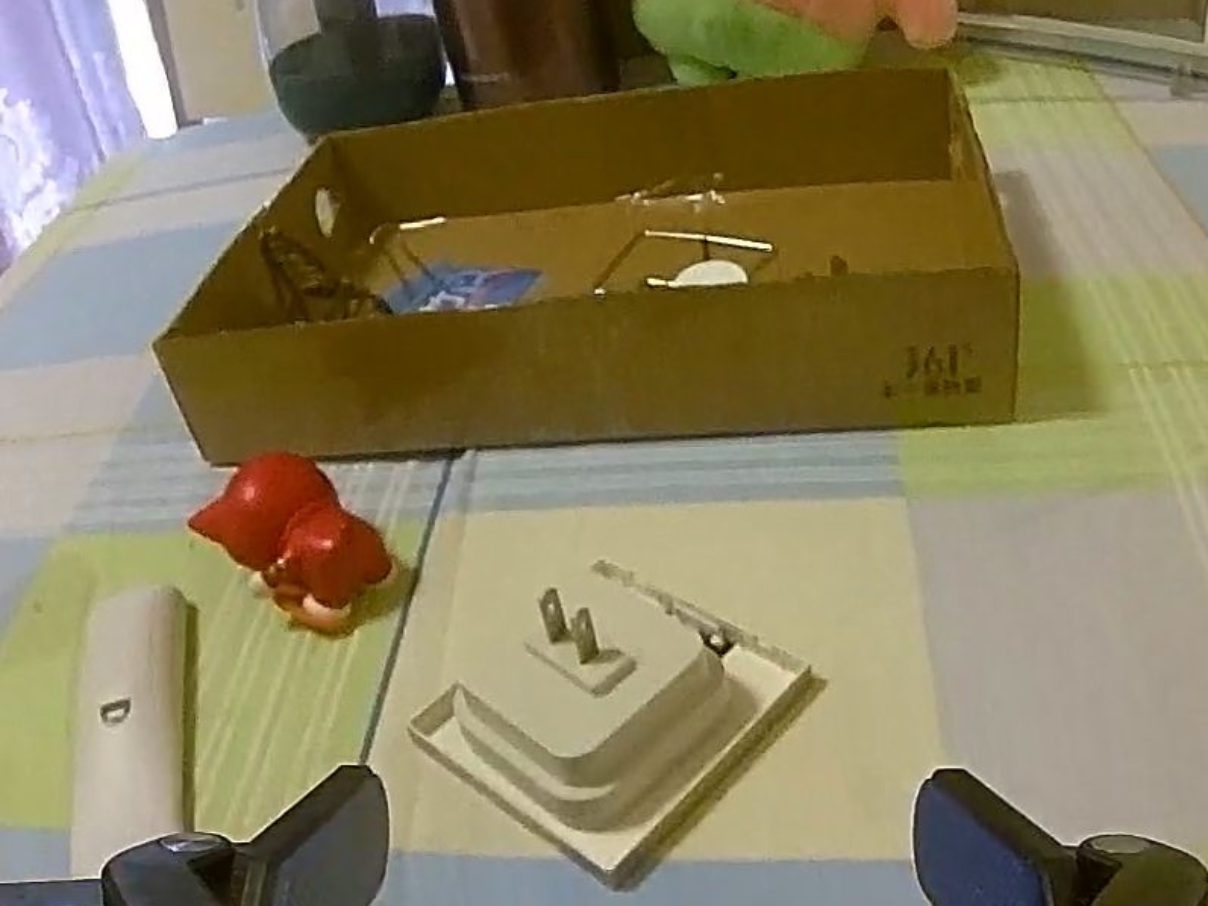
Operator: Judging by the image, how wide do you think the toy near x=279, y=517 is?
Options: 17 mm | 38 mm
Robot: 38 mm
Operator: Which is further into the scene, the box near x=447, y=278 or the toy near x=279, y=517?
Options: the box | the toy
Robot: the box
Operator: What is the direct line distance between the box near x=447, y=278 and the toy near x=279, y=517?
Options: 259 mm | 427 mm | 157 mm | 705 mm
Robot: 157 mm
